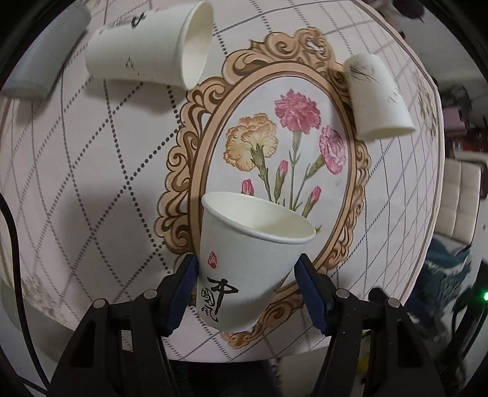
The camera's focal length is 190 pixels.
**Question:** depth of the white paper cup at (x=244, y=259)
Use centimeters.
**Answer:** 8.8 cm

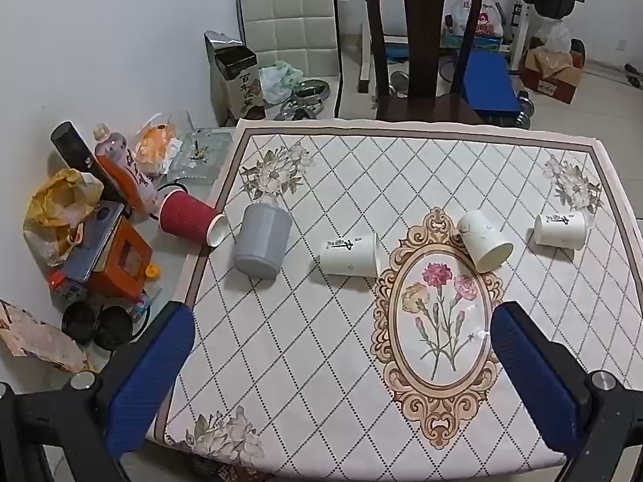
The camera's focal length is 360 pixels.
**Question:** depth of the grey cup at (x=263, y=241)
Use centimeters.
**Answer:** 55.0 cm

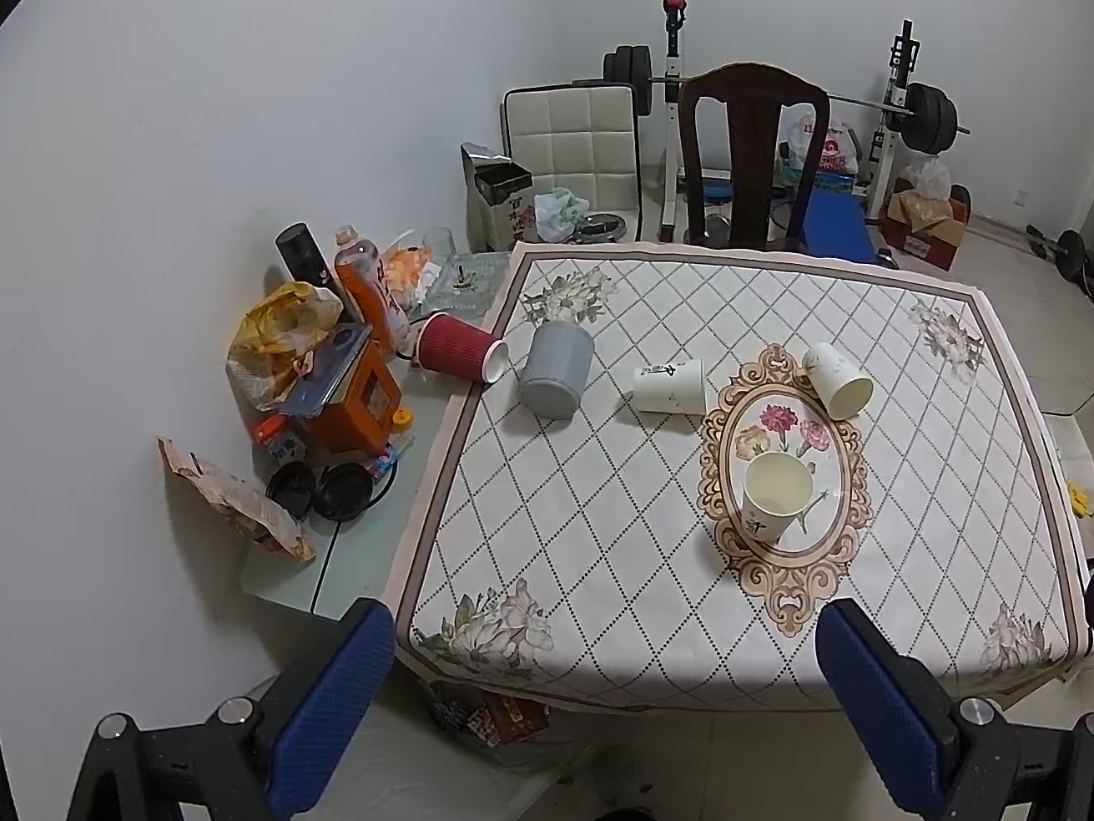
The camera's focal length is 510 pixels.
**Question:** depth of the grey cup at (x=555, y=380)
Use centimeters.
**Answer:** 60.7 cm

